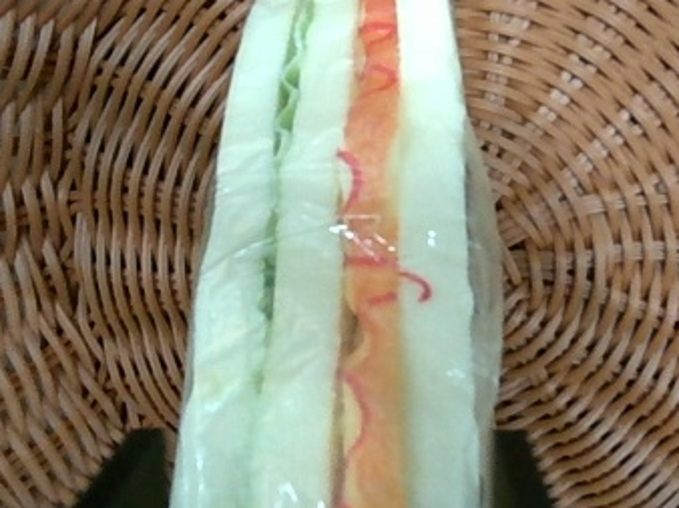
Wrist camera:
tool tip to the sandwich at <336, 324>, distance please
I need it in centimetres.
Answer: approx 4.6 cm
